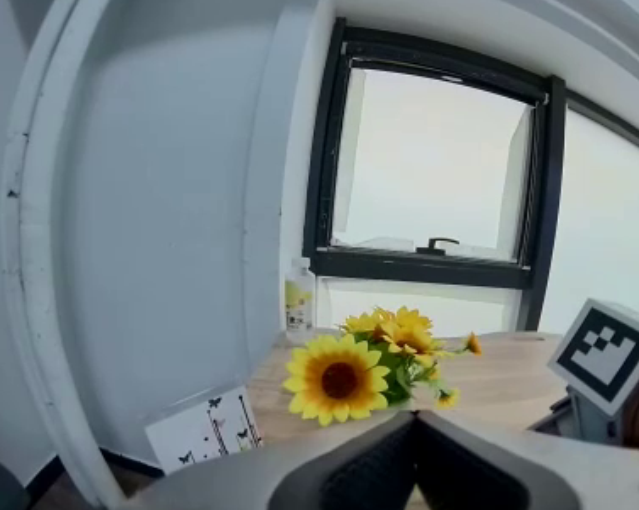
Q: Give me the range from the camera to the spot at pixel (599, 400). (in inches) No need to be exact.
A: 3 in.
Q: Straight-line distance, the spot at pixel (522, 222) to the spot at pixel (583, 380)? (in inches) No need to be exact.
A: 39 in.
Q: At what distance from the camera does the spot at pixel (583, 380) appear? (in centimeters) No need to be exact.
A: 9 cm.
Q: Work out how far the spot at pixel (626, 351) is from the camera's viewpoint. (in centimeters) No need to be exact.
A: 7 cm.
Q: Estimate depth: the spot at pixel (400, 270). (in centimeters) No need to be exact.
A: 88 cm.
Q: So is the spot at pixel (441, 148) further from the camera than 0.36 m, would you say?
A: Yes.
